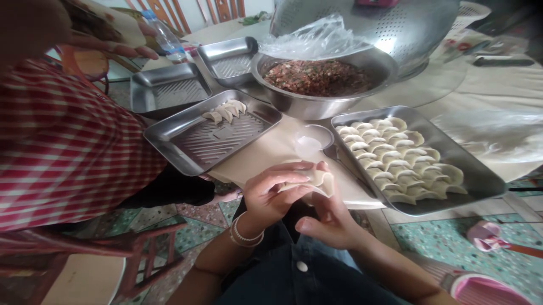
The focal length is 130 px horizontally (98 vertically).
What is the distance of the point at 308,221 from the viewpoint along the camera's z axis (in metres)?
0.13

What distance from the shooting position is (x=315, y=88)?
0.979 ft

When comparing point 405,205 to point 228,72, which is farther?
point 228,72

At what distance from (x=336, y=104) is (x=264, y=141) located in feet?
0.61

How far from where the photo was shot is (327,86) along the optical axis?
305mm

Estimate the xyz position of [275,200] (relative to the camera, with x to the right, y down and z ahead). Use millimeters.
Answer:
(5, 73, 149)

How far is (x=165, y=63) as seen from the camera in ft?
1.46

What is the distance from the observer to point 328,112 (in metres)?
0.31

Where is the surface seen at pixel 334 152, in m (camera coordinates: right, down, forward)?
(0.130, 0.003, 0.278)

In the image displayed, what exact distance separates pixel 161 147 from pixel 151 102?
0.742ft

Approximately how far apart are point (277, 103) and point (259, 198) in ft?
0.82

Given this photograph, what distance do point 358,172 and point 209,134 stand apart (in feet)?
1.13

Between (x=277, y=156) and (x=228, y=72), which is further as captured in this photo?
(x=228, y=72)

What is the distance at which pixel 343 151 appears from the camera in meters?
0.28

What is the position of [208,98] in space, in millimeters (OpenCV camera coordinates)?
(-156, -172, 331)

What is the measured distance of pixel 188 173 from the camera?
233mm

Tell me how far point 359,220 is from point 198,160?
1115 mm

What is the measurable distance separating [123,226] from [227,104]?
1393 millimetres

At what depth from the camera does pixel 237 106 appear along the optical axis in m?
0.35

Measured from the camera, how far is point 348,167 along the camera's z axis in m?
0.27
